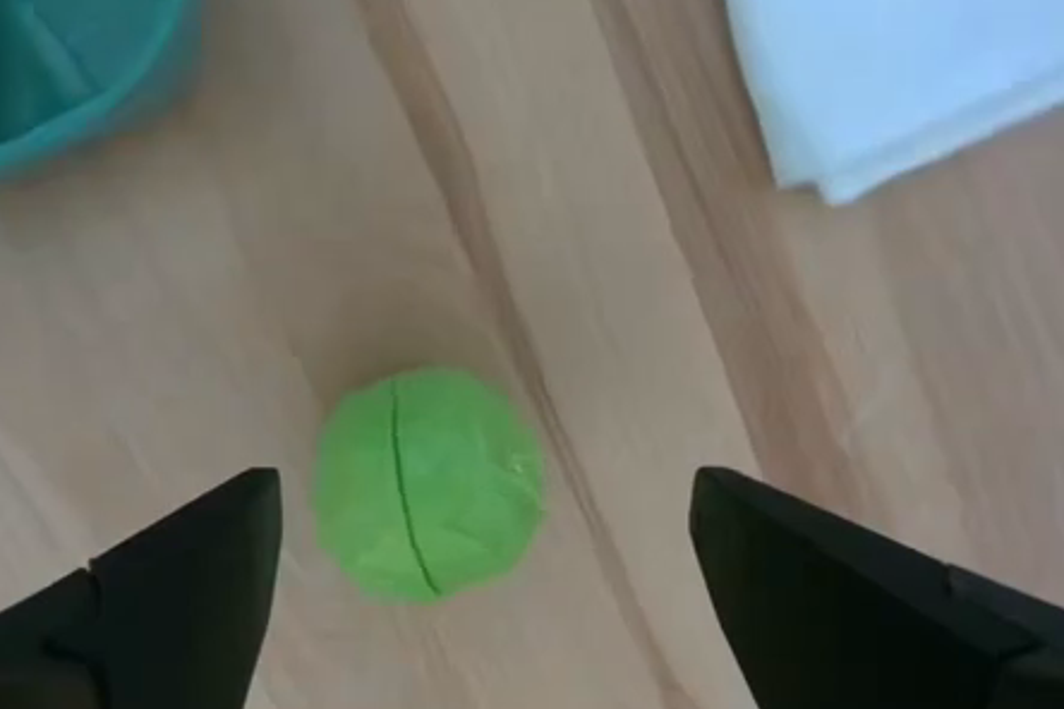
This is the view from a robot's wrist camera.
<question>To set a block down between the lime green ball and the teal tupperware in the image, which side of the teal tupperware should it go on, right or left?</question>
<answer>right</answer>
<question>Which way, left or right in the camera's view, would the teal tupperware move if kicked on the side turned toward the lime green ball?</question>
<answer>left</answer>
